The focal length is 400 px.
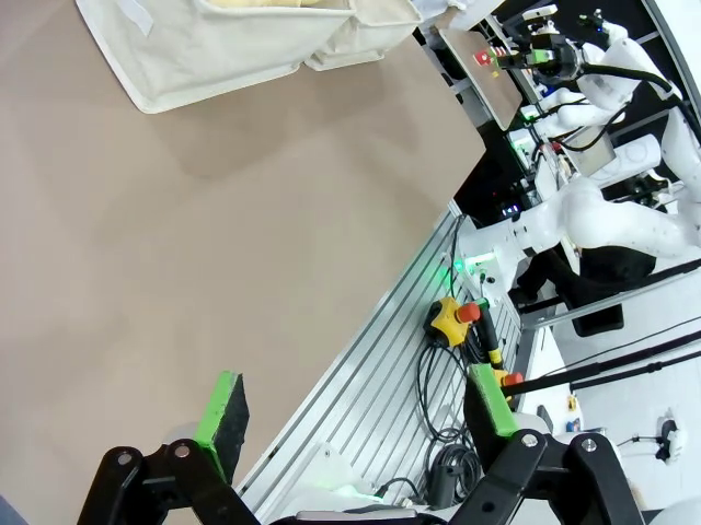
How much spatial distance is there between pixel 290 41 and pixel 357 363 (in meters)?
0.489

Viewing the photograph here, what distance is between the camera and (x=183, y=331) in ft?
1.022

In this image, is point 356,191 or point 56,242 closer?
point 56,242

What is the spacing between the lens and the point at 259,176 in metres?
0.425

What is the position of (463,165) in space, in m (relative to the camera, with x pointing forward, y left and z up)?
(0.869, -0.263, 0.239)

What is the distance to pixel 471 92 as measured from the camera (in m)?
2.039

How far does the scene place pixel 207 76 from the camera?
0.355 m

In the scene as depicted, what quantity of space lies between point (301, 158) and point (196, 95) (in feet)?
0.507

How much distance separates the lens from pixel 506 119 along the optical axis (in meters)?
1.860

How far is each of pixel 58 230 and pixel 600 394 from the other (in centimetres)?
277.5

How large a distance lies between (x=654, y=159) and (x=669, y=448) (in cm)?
338.3

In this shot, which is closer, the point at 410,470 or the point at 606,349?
the point at 410,470

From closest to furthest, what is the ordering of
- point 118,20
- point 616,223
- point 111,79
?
point 118,20 → point 111,79 → point 616,223

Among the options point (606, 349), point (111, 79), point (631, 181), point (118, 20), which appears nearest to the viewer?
point (118, 20)

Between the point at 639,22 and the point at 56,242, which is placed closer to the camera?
the point at 56,242

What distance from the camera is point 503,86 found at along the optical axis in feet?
6.877

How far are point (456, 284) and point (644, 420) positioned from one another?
1.960 metres

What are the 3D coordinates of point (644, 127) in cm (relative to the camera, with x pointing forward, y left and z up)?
(320.9, -314.5, 151.4)

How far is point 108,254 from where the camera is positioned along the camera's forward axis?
28.3 centimetres

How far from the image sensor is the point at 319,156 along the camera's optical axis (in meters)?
0.510

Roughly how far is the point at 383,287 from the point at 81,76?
1.437ft

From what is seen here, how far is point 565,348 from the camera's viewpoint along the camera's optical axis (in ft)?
8.343

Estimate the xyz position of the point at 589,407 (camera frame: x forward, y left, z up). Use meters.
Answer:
(2.121, -1.543, -0.890)
